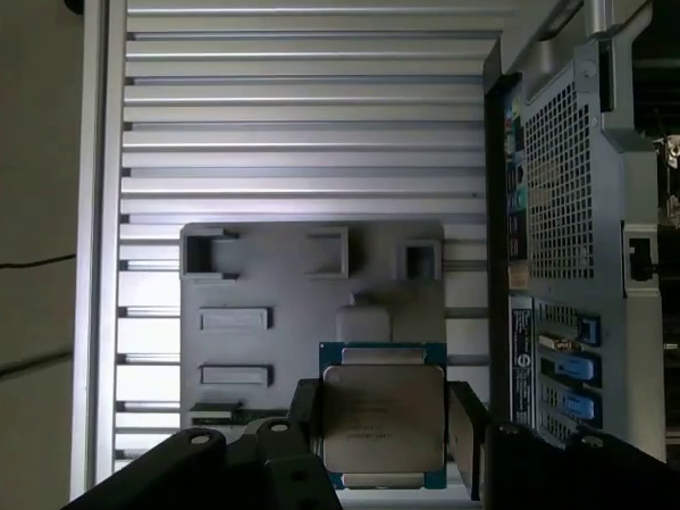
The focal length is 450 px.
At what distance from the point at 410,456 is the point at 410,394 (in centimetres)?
2.2

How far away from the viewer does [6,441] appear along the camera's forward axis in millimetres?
1216

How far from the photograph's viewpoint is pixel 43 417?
121.4 centimetres

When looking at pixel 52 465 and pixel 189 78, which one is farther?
pixel 52 465

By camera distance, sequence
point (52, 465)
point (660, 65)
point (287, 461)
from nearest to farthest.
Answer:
point (287, 461)
point (660, 65)
point (52, 465)

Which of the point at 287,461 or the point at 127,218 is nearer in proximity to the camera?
the point at 287,461

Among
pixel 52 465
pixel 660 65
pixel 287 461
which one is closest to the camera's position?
pixel 287 461

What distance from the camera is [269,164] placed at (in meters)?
0.38

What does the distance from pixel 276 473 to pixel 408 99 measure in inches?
13.78

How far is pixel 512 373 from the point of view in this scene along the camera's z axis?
0.35 m

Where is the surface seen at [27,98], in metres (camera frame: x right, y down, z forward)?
(-0.865, -0.434, 1.250)

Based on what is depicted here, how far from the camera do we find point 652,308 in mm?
199

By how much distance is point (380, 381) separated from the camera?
158 millimetres

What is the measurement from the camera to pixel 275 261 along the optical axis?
0.37 metres

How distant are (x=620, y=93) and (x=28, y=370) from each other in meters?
0.72

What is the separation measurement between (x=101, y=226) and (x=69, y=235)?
3.241 ft

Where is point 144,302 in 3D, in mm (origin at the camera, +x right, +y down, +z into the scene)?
(-166, 40, 382)

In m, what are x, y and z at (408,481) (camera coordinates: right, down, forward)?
(0.024, 0.080, 0.157)

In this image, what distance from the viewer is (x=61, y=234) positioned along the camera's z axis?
4.030 feet

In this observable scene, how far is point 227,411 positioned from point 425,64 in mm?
328

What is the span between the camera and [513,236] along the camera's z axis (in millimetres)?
341

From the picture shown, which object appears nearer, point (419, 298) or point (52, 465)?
point (419, 298)

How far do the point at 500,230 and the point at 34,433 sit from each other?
1377mm
